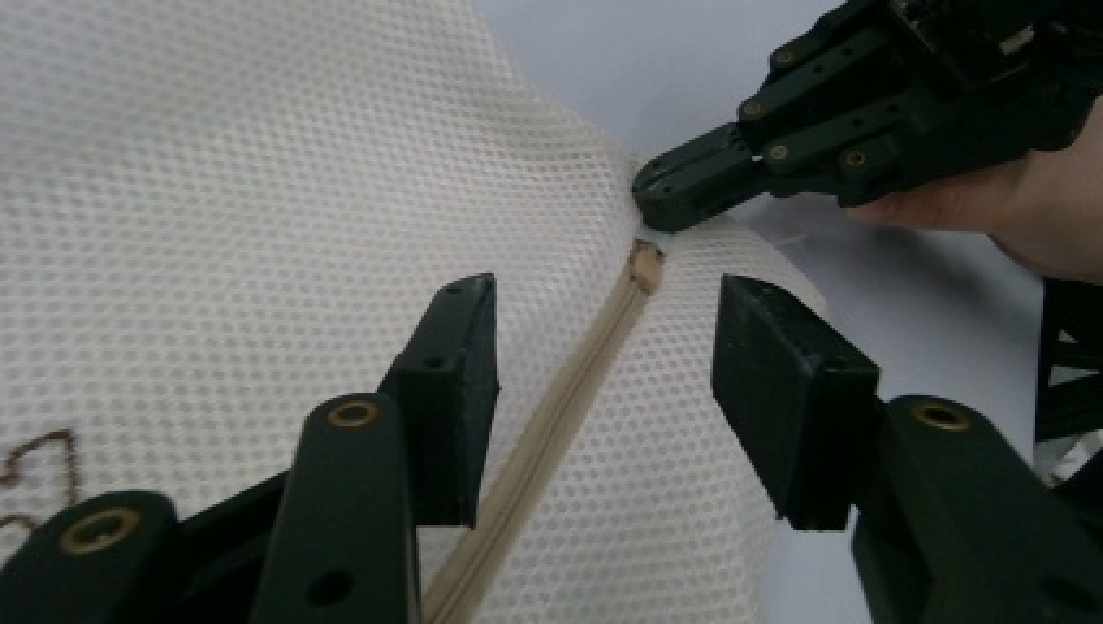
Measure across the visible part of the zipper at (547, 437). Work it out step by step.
Real span ≈ 1.4 cm
Endpoints: (526, 425), (569, 449)
Span in pixels = √((569 − 526)² + (449 − 425)²) = 49 px
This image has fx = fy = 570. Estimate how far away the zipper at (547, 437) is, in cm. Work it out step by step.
Distance from the camera = focal length × real span ÷ span in pixels = 570 × 1.4 ÷ 49 = 16.3 cm
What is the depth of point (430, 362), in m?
0.078
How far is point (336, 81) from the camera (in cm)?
17.6
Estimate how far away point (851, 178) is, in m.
0.168
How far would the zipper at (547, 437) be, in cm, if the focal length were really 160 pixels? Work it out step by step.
Distance from the camera = focal length × real span ÷ span in pixels = 160 × 1.4 ÷ 49 = 4.6 cm
